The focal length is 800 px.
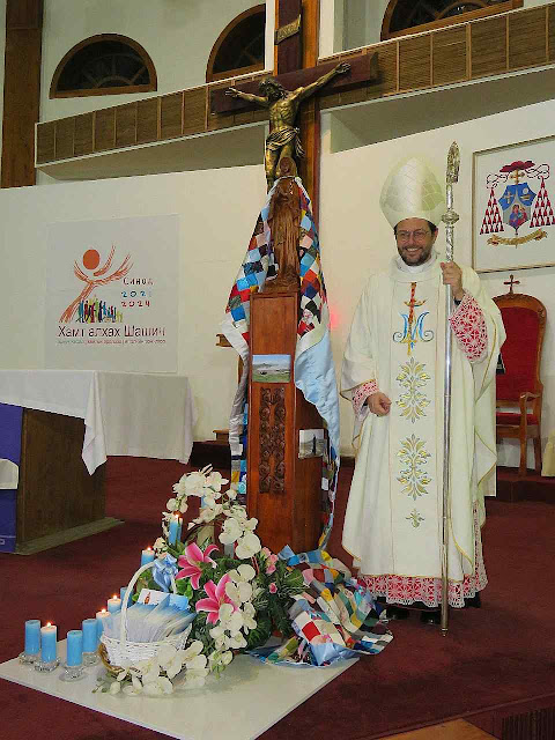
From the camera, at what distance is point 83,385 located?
3.91m

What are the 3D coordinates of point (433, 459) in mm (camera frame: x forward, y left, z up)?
(2982, -578, -333)

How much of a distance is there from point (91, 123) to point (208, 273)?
8.94 ft

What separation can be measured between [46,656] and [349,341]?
163 centimetres

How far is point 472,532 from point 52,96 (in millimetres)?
8958

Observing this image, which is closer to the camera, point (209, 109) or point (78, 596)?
point (78, 596)

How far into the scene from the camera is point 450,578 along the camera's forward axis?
2.88 metres

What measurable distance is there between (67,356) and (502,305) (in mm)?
4807

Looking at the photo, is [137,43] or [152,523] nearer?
[152,523]

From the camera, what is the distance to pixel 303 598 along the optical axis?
8.67ft

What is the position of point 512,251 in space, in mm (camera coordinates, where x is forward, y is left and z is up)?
(6352, -1861, 938)

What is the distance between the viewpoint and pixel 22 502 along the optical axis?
155 inches

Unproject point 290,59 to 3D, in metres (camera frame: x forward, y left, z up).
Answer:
(7.84, -0.13, 3.03)

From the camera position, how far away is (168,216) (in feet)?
27.4

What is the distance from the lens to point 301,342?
3080mm

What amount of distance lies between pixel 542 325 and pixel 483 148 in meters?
1.55

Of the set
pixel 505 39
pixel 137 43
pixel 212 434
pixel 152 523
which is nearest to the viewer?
pixel 152 523

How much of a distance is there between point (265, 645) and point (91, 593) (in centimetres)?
89

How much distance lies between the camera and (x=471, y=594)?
9.71 feet

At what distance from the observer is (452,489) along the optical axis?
9.60 feet

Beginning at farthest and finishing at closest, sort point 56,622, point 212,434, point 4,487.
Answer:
point 212,434 > point 4,487 > point 56,622

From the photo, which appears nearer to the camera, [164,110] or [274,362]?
[274,362]

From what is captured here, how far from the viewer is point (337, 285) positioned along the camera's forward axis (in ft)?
25.0
